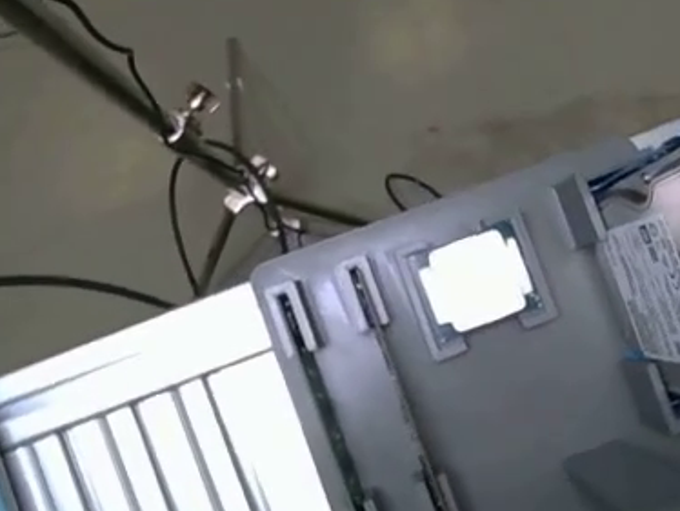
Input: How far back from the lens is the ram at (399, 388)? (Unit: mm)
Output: 348
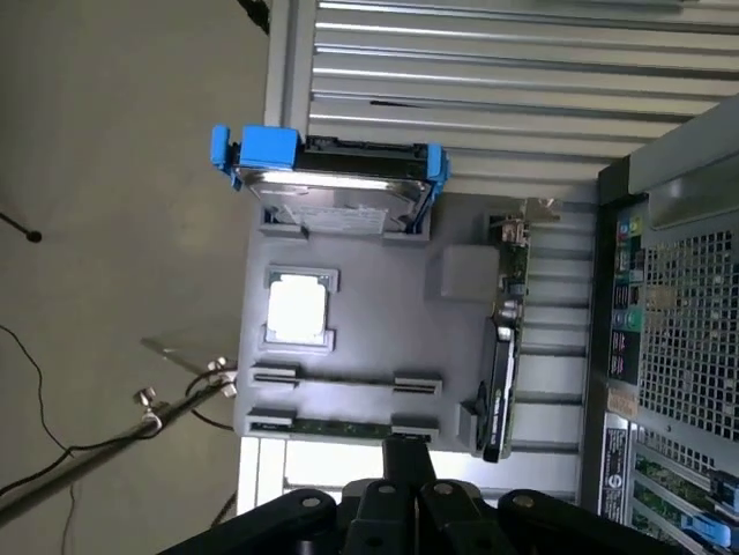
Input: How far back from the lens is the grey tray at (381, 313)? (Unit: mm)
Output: 364
